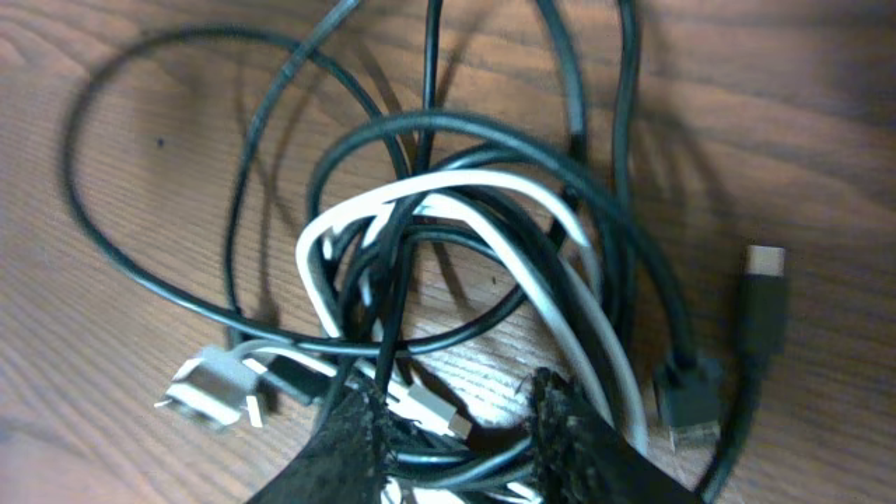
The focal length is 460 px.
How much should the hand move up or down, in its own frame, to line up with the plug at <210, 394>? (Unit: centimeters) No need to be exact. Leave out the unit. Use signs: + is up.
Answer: -4
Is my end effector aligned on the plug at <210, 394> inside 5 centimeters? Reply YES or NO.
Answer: NO
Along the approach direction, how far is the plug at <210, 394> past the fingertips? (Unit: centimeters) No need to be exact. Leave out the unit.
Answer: 5
